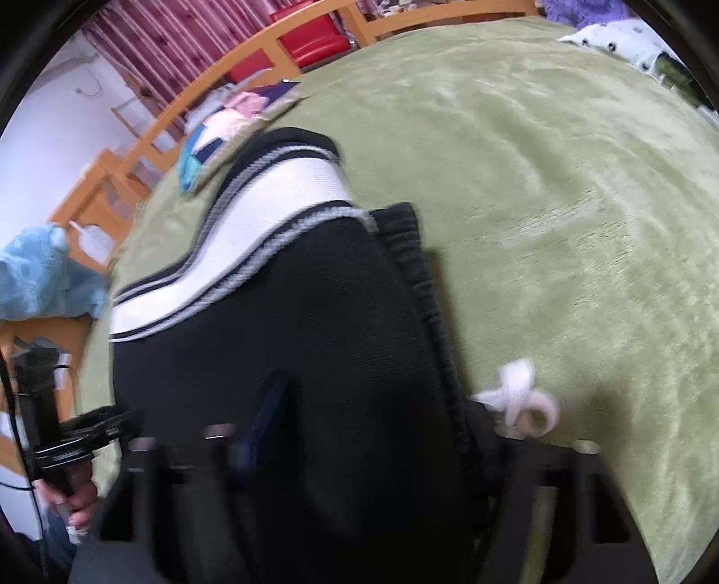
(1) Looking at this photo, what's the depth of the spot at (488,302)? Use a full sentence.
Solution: The camera depth at the spot at (488,302) is 13.3 cm.
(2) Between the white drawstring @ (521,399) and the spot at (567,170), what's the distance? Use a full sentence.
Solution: The distance of the white drawstring @ (521,399) from the spot at (567,170) is about 16.4 cm.
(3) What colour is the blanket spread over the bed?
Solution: The blanket is light green.
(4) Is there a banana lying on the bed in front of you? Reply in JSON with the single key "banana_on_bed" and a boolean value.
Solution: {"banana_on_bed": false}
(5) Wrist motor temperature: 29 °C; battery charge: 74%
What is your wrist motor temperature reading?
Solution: 29 °C
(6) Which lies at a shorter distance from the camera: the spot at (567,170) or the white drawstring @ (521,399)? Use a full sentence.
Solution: Comparing the spot at (567,170) and the white drawstring @ (521,399), the smaller distance from the camera belongs to the white drawstring @ (521,399).
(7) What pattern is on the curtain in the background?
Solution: Vertical stripes
